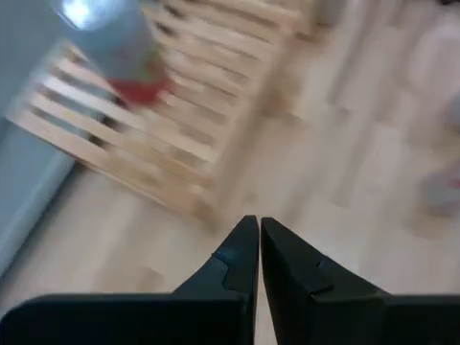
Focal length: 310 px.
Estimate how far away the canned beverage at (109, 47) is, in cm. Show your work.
Real size ≈ 5.8 cm
Edge pixels: (88, 58), (149, 29)
Size in the image = sqrt((149 - 88)^2 + (58 - 29)^2) = 68 px
Depth = focal length * real size / size in the image = 310 * 5.8 / 68 = 26.4 cm
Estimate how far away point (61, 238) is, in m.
0.49
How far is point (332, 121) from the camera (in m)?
0.50
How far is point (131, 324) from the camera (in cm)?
3.5
